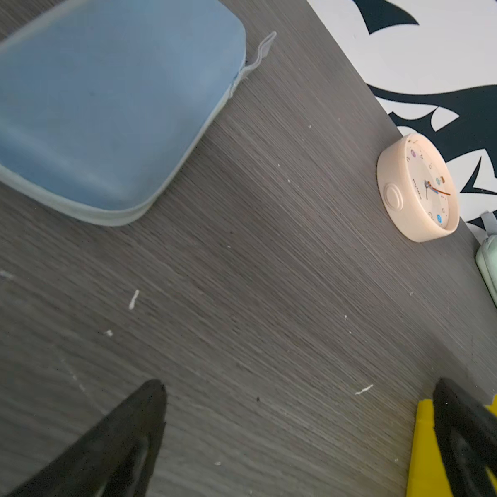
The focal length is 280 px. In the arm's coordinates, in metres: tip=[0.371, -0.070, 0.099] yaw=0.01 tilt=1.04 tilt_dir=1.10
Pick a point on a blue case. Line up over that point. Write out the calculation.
Blue case: at (83, 112)
Going straight down, the gripper lands at: (195, 392)
Error right in the picture ≈ -0.079 m
Error up in the picture ≈ 0.104 m
Picture right, in the arm's axes = (cos(yaw), sin(yaw)) = (cos(0.01), sin(0.01)) = (1.000, 0.010)
Picture up, in the arm's axes = (-sin(yaw), cos(yaw)) = (-0.010, 1.000)
Move = error right × picture right + error up × picture up = -0.079 × (1.000, 0.010) + 0.104 × (-0.010, 1.000) = (-0.080, 0.103) m
Target = tip + move = (0.371, -0.070) + (-0.080, 0.103) = (0.291, 0.033) m
Distance to move = √((-0.080)² + 0.103²) = 0.130 m
Lined up to begin with (within 0.02 m)? 0.130 ≥ 0.02, so no
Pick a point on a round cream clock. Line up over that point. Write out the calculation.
Round cream clock: at (414, 178)
Going straight down, the gripper lands at: (195, 392)
Error right in the picture ≈ 0.226 m
Error up in the picture ≈ 0.206 m
Picture right, in the arm's axes = (cos(yaw), sin(yaw)) = (cos(0.01), sin(0.01)) = (1.000, 0.010)
Picture up, in the arm's axes = (-sin(yaw), cos(yaw)) = (-0.010, 1.000)
Move = error right × picture right + error up × picture up = 0.226 × (1.000, 0.010) + 0.206 × (-0.010, 1.000) = (0.224, 0.208) m
Target = tip + move = (0.371, -0.070) + (0.224, 0.208) = (0.595, 0.138) m
Distance to move = √(0.224² + 0.208²) = 0.306 m
Lined up to begin with (within 0.02 m)? 0.306 ≥ 0.02, so no
